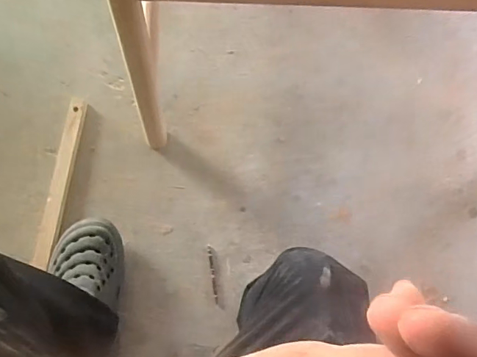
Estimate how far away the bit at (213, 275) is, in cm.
74.0
